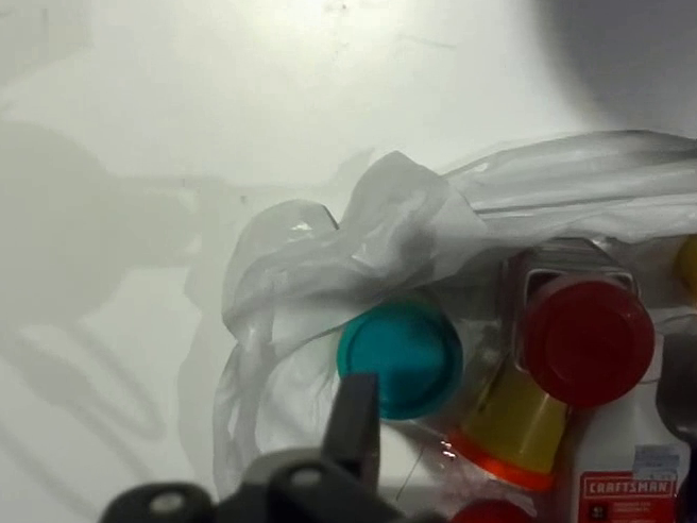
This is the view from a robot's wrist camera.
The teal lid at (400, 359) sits 12.3 inches from the camera.
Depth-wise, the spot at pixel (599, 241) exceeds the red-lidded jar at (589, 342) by 2.6 inches.
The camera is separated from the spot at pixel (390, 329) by 12.2 inches.
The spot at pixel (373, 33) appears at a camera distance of 13.5 inches.
